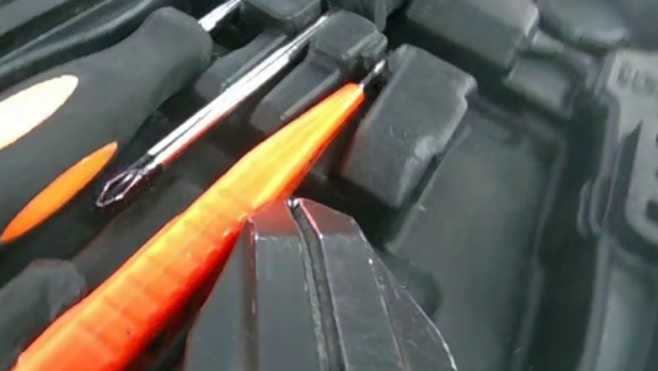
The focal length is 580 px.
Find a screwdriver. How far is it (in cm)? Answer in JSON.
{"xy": [0, 168], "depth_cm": 9.8}
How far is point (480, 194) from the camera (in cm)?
14.4
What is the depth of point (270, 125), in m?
0.13
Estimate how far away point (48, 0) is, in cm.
12.5
